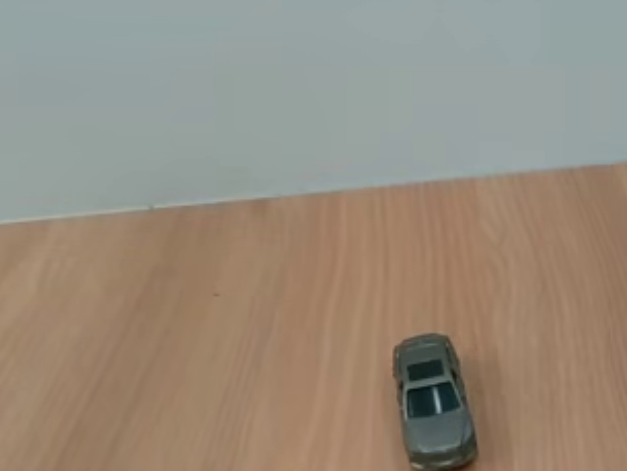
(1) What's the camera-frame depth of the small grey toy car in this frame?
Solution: Around 28.8 cm
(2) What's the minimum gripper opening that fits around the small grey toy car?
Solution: Around 2.4 cm
